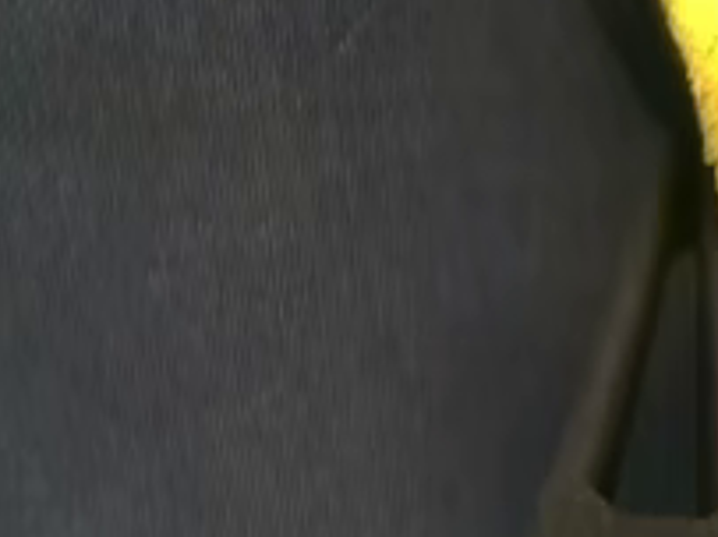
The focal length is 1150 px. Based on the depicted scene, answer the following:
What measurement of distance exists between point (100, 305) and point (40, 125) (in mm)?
34

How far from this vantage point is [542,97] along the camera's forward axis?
0.716ft

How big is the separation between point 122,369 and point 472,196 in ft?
0.238

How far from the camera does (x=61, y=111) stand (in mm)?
219

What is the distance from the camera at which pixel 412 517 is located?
239 millimetres

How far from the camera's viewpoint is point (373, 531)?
9.41 inches

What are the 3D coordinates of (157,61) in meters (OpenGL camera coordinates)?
(-0.034, 0.037, -0.217)

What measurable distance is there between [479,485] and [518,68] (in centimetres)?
8.6

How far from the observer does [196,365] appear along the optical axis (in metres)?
0.229

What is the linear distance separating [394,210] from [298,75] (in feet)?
0.099

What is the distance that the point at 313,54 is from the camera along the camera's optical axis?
0.711 ft

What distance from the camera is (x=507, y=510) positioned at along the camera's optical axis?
9.43 inches

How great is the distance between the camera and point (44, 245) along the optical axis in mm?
223

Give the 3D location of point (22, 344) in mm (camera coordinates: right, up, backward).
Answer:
(-59, -14, -227)

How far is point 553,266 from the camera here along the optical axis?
226 millimetres

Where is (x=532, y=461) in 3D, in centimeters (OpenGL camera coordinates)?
(3.6, -4.0, -23.7)
